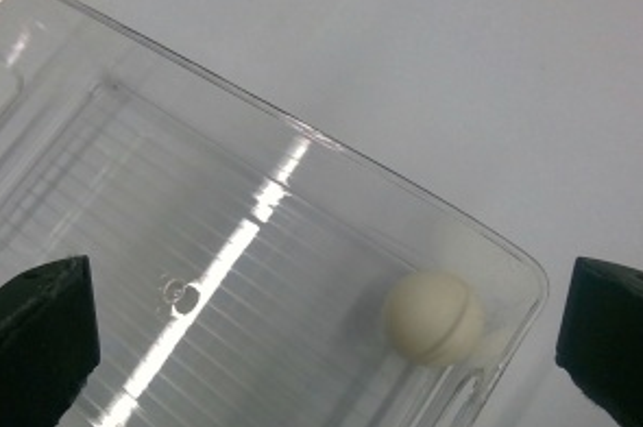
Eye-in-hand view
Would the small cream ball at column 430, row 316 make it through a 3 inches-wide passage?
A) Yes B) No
A) Yes

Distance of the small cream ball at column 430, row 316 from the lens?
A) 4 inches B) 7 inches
B) 7 inches

